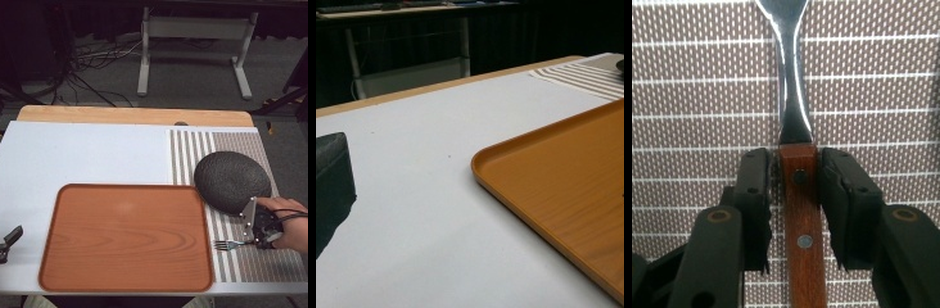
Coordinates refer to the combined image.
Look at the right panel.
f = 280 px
Q: Tell me how far into the scene the fork seen at (795, 116) sits, measured from the camera. No need to be exact. Don't use digits.
A: four inches
Q: What distance separates the point at (673, 191) from the fork seen at (795, 116)? No need to be exact. Don't use digits.
A: two inches
Q: am i right that the point at (770, 294) is further from camera than the point at (823, 171)
(yes/no)
A: yes
Q: Of the point at (839, 168) and the point at (673, 191), which one is farther from the camera?
A: the point at (673, 191)
Q: Camera distance of the point at (658, 66)? No need to be exact. Don't use digits.
A: four inches
Q: How far into the scene is the point at (682, 132), counting from the camera? No need to be exact. Don't use digits.
A: four inches
